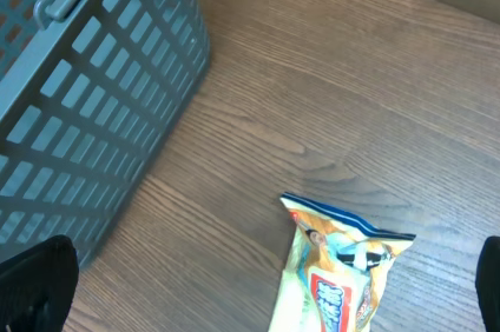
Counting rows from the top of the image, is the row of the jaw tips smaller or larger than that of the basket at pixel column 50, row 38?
Larger
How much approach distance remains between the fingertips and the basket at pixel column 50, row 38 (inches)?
5.8 inches
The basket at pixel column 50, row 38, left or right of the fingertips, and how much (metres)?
Left by 0.127 metres
